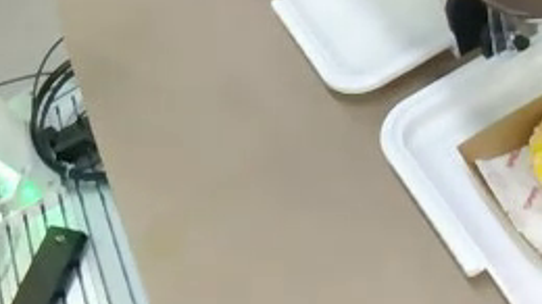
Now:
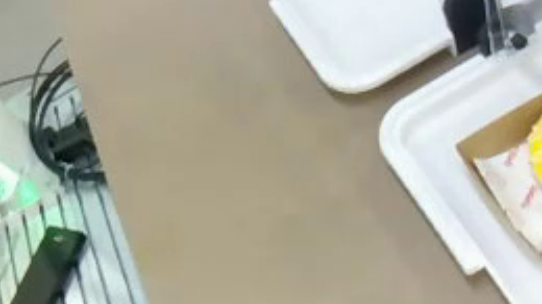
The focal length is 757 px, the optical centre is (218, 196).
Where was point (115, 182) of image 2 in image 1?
[116, 181]
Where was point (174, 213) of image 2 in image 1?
[175, 213]
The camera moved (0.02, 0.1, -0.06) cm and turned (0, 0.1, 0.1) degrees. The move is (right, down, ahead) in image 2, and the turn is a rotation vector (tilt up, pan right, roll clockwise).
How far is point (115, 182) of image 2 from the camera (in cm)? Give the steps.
Match in image 1: (116, 181)
Lens distortion: small
Without the rotation = (116, 181) rotated by (0, -0.1, -0.1) degrees = (115, 181)
Shift in y = 181 - 182 = -1 px, too small to triangulate
Depth: about 79.2 cm
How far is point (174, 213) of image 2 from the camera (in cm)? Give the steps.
Match in image 1: (175, 213)
Lens distortion: small
Without the rotation = (175, 213) rotated by (0, -0.1, -0.1) degrees = (174, 213)
Shift in x = 174 - 174 = 0 px, too small to triangulate
Depth: about 73.5 cm
